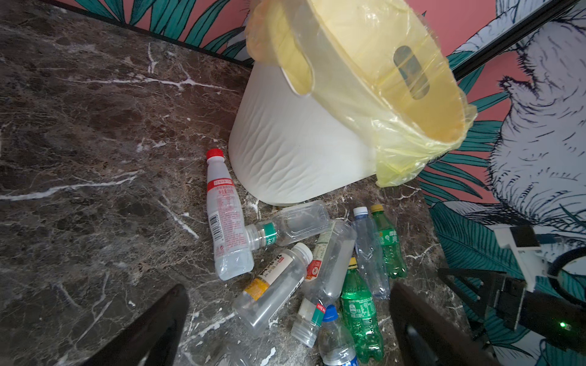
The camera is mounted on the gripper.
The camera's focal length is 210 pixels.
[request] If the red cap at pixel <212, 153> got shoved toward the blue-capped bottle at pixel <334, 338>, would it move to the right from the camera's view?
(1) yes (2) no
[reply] 1
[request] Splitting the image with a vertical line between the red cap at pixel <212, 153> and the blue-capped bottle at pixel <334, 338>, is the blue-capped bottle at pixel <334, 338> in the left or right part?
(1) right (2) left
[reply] 1
